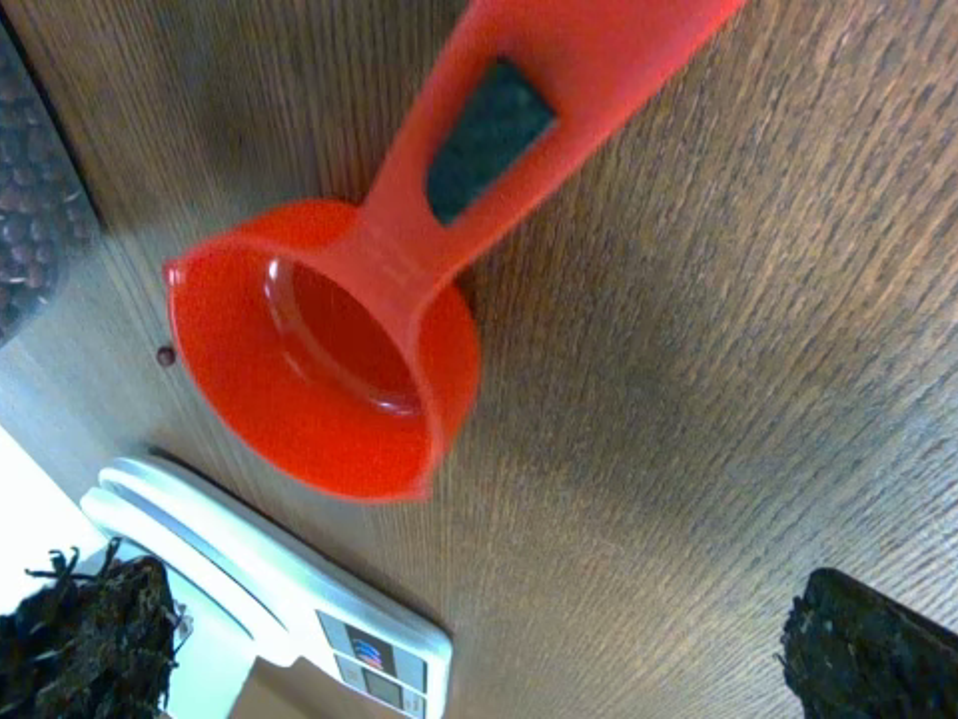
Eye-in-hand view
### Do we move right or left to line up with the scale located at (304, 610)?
Left

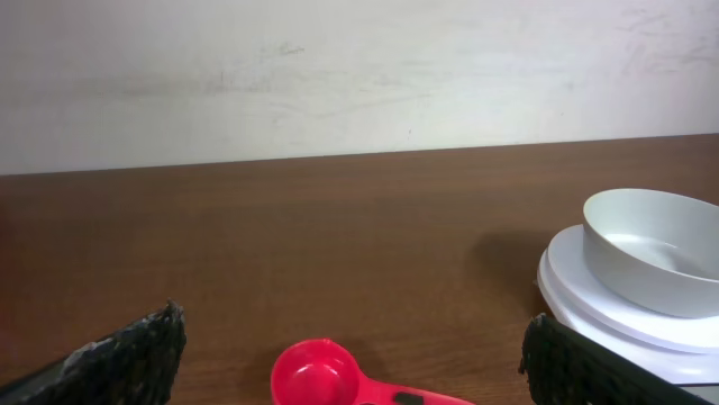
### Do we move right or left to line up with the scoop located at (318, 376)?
Left

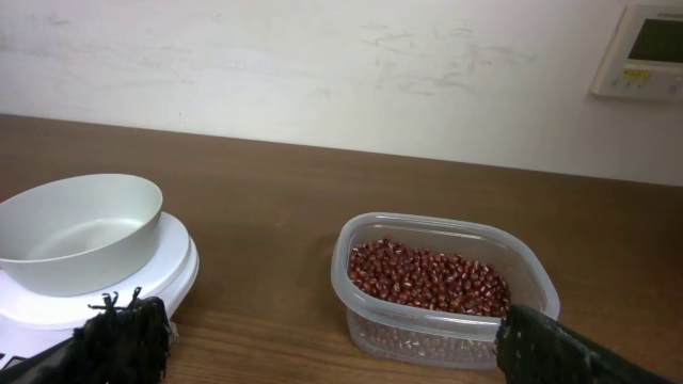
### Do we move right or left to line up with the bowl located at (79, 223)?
Left

